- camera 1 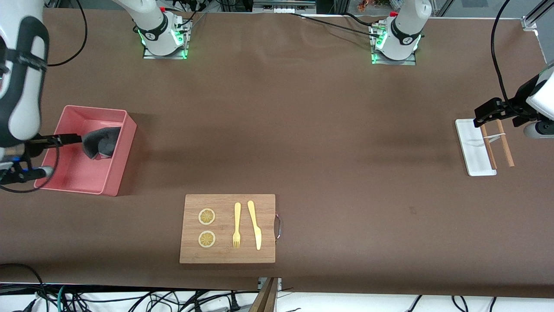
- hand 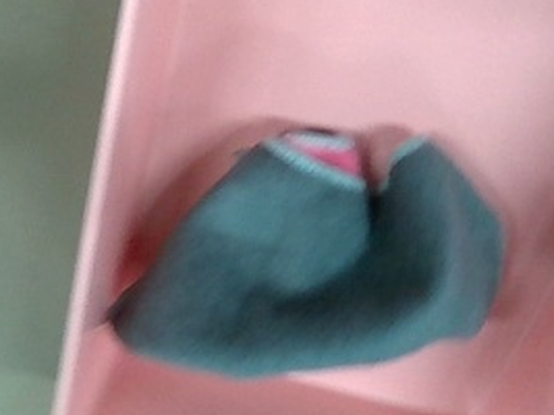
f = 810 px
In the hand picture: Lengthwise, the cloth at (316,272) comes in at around 7 inches.
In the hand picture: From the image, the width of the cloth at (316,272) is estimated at 4 inches.
